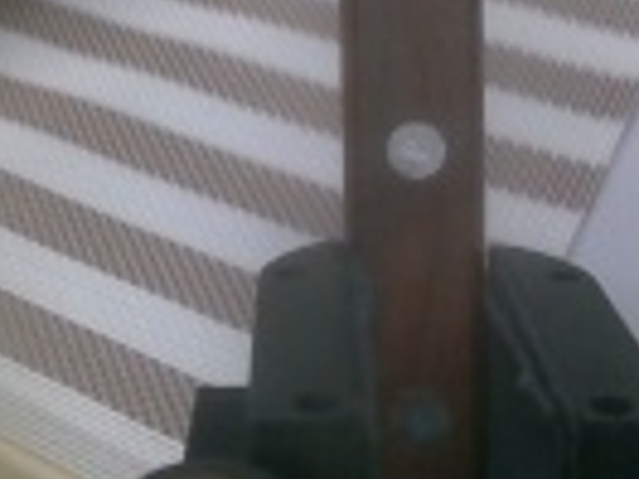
Prompt: How far off is point (70, 345) from whoever took this picture?
Response: About 18.6 cm.

Prompt: What distance separates point (234, 307) from the camera?
Response: 18.5 cm or so.

Prompt: What's the range from the camera to point (539, 326)?
Response: That's 8.1 cm.

